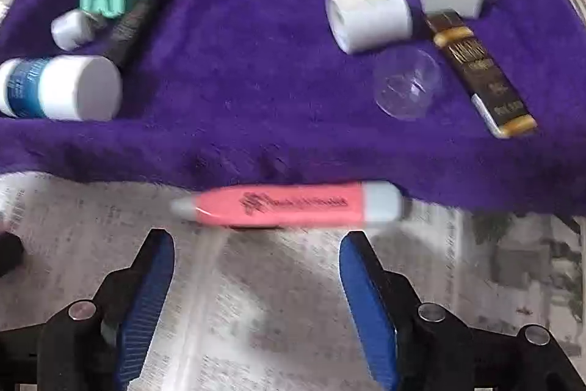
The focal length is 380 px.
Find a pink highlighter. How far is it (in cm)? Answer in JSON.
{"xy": [363, 202], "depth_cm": 13.0}
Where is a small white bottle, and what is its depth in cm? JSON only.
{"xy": [68, 87], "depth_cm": 15.8}
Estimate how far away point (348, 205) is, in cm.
13.1
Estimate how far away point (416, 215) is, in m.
0.136
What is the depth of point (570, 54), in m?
0.125
